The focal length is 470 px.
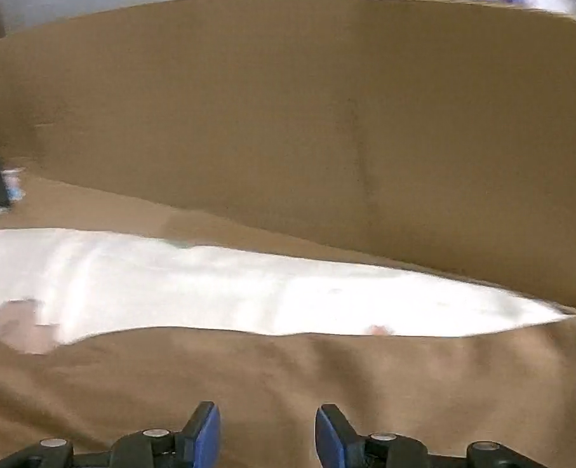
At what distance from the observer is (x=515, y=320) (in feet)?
0.96

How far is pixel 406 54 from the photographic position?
11.72 inches

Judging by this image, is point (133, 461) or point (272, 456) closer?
point (133, 461)

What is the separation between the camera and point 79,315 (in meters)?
0.34

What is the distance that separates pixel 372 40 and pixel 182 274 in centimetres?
22.7

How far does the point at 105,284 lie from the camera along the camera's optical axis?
37.0 cm

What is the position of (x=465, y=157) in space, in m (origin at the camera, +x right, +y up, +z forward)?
(0.121, 0.055, 0.313)

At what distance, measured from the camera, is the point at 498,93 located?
28.0cm

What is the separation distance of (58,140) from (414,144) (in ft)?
1.48

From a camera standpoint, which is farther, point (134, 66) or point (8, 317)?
point (134, 66)

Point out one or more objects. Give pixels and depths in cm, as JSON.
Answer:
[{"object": "cardboard wall", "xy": [343, 138], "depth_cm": 35.5}]

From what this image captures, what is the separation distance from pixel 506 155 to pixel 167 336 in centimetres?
25.7

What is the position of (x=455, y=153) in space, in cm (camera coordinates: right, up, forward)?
(11.5, 5.8, 31.6)

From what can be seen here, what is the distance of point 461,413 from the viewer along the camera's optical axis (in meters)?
0.24

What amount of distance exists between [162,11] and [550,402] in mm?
406

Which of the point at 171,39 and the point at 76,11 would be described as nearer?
the point at 171,39

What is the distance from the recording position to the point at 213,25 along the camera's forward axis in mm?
357

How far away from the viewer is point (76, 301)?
1.162 ft
